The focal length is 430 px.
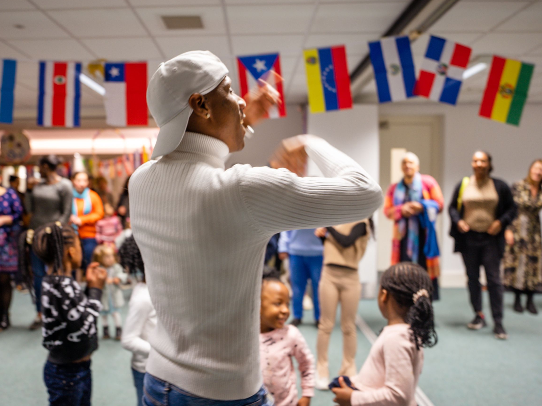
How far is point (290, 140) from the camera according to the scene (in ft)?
3.26

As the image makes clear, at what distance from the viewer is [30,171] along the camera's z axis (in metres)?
7.54

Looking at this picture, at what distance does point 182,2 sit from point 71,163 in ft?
17.6

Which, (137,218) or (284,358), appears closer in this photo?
(137,218)

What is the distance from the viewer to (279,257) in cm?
461

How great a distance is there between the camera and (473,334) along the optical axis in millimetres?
4003

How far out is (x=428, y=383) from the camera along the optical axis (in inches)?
115

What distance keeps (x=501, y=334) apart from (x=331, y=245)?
2032 mm

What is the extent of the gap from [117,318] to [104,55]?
2.85m

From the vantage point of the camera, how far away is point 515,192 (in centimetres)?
485

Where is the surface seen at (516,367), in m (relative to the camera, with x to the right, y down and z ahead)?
(1.77, 1.21, 3.26)

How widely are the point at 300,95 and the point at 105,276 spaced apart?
18.1ft

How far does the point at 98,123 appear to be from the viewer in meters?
7.59

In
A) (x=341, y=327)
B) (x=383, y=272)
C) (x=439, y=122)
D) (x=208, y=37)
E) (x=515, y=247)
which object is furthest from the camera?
(x=439, y=122)

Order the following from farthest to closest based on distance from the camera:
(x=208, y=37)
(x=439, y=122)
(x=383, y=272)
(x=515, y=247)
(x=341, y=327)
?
(x=439, y=122), (x=515, y=247), (x=208, y=37), (x=341, y=327), (x=383, y=272)

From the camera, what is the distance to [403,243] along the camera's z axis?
3874 millimetres

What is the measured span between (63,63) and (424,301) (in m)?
3.37

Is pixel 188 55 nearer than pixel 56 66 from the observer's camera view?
Yes

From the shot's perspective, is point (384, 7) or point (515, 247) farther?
point (515, 247)

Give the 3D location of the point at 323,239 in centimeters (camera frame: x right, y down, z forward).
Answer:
(42, 30, 354)

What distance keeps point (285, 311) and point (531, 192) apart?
4140mm

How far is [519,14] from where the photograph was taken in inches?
147

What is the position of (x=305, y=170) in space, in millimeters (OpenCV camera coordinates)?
(88, -84, 1141)
